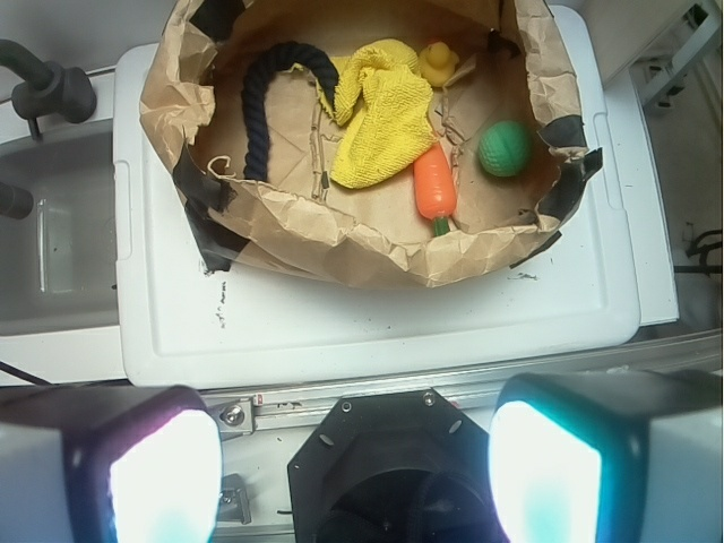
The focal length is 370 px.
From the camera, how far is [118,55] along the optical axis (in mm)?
315

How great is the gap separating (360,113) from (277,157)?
0.074 metres

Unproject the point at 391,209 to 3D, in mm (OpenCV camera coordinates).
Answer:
(37, -52, 292)

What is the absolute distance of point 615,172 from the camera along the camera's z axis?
0.291 meters

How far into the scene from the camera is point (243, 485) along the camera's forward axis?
276 millimetres

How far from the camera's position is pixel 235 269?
29.3 centimetres

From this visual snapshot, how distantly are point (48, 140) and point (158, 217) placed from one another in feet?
0.452

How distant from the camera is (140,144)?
0.992 ft

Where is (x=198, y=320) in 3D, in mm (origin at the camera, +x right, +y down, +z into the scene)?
(-114, 34, 291)

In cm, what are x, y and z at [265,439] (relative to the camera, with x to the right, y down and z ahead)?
(-6.0, 12.5, 28.3)

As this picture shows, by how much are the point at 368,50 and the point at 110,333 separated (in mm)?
300

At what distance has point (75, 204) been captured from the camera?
30.8 centimetres

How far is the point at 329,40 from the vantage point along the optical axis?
0.963ft

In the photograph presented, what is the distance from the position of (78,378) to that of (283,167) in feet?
0.794

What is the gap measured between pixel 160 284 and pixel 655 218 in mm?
406

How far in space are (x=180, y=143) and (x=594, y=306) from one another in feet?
1.020

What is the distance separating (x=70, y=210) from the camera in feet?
1.008

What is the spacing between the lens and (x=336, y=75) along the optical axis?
0.285 metres
